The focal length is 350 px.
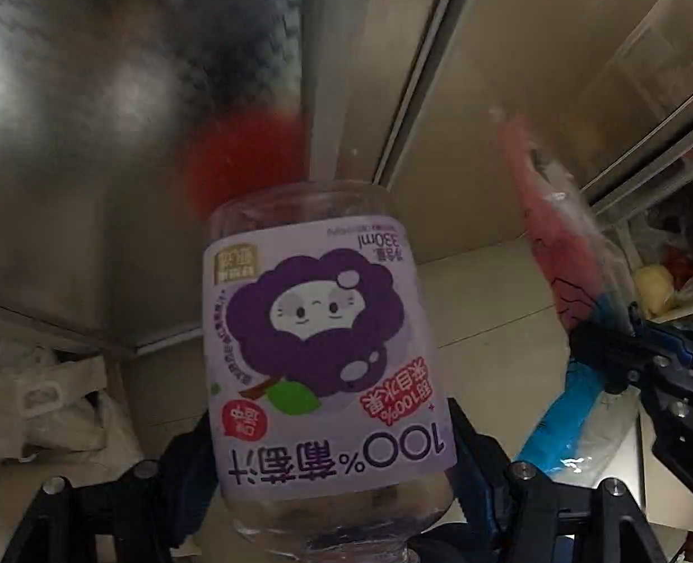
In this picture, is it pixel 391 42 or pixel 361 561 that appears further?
pixel 391 42

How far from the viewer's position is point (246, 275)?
85 millimetres

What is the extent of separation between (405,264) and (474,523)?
0.237ft

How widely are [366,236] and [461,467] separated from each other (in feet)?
0.23

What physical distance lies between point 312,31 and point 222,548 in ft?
2.24

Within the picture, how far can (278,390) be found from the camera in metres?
0.07

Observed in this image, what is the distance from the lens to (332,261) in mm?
86

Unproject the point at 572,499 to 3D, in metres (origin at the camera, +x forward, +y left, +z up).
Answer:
(0.059, -0.058, -0.053)

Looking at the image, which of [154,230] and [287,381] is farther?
[154,230]

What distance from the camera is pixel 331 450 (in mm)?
68

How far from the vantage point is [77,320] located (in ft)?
1.00

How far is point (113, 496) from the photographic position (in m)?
0.05

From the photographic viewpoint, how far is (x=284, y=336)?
0.08 meters

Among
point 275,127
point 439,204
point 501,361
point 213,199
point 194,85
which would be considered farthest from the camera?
point 501,361

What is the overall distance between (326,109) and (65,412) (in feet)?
1.58

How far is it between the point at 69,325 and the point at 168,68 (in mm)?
351

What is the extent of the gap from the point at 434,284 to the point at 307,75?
1.670 feet

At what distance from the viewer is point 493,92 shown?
0.639 feet

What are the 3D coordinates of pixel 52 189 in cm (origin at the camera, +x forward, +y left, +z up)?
(13.7, 16.6, 5.8)

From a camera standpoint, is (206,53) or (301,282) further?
(206,53)

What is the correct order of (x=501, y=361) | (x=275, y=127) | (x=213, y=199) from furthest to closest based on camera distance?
(x=501, y=361), (x=213, y=199), (x=275, y=127)

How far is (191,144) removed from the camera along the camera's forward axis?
0.535 ft

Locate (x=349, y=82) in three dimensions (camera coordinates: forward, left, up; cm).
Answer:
(15.9, -0.3, 10.5)
